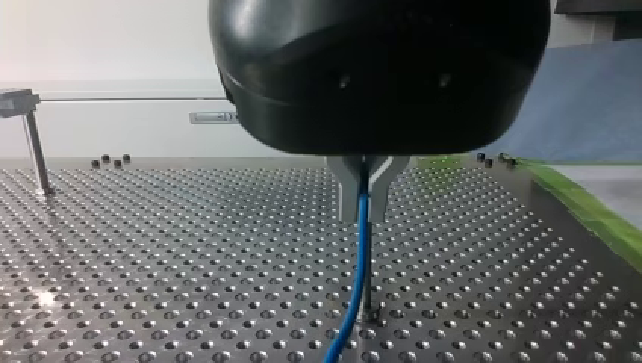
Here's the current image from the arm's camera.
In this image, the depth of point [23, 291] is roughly 31.9 centimetres.
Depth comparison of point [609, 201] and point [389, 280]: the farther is point [609, 201].
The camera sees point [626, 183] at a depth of 53.9 centimetres.
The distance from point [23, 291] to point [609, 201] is 52.9 centimetres.
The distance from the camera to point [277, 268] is 34.7 centimetres.
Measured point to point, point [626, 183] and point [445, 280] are 34.8 centimetres apart.
